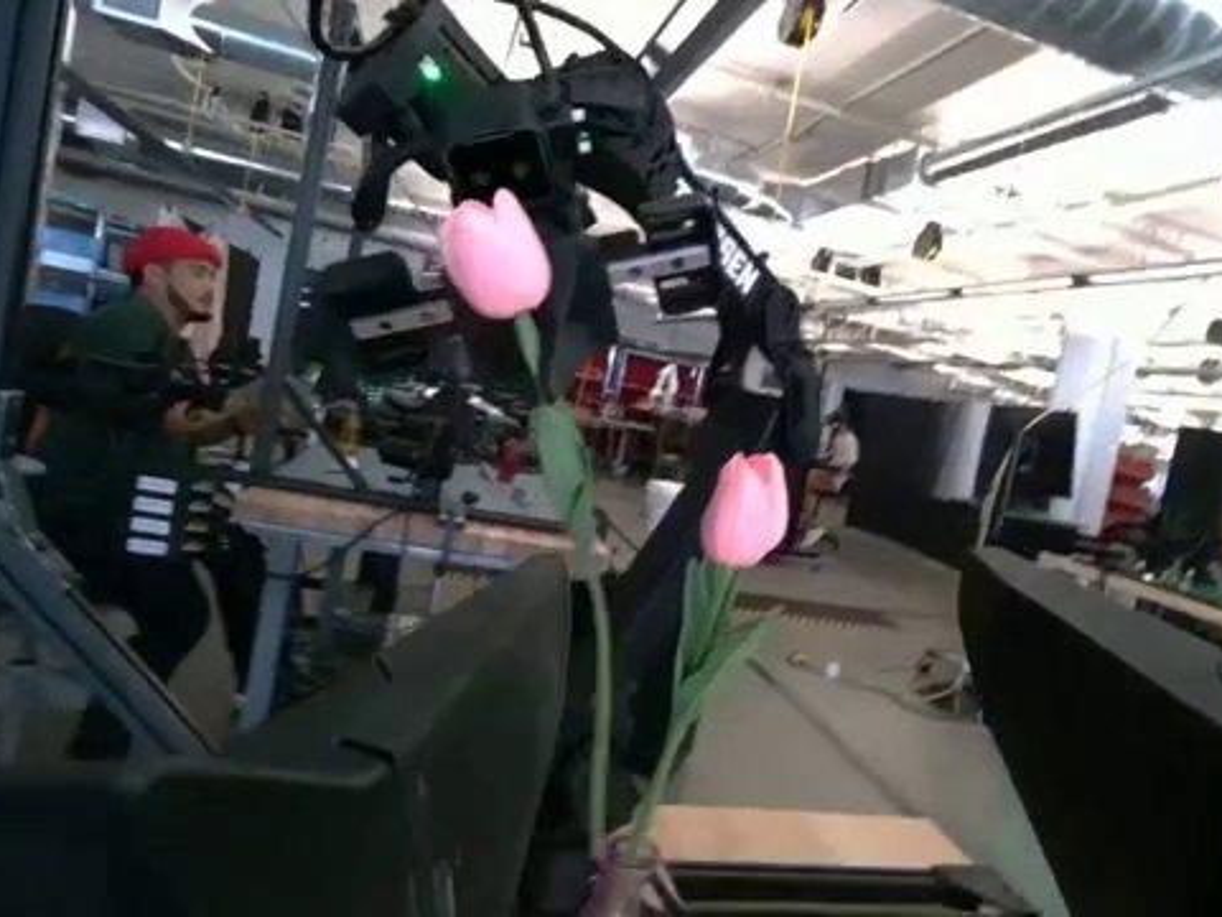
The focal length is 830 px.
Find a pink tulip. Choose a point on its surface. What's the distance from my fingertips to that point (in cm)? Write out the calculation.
Where the fingertips would meet: pixel (754, 590), depth ≈ 10.9 cm
Pink tulip: pixel (500, 268), depth ≈ 33.3 cm
Forward = object depth - fingertip depth = 33.3 - 10.9 = 22.4 cm
Right of the fingertips ≈ -8.1 cm
Down from the fingertips ≈ -9.2 cm
Total distance = √(forward² + right² + down²) = √(22.4² + (-8.1)² + (-9.2)²) = 25.5 cm
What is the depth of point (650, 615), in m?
0.535
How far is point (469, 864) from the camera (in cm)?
7.1
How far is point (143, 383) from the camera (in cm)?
179.4
